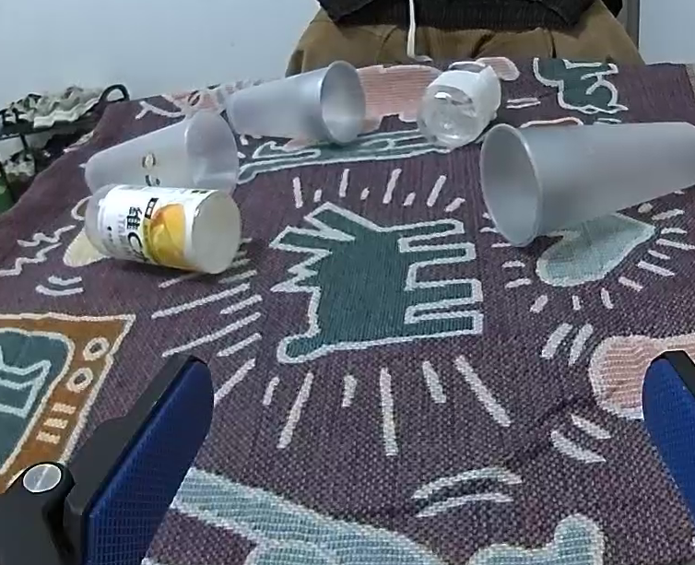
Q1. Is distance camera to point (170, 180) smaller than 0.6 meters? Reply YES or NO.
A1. YES

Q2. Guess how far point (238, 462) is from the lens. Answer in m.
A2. 0.290 meters, roughly.

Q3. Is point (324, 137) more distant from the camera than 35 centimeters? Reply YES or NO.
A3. YES

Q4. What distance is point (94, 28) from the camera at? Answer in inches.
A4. About 73.4 inches from the camera.

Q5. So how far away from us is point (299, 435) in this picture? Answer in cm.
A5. Approximately 29.9 centimeters.

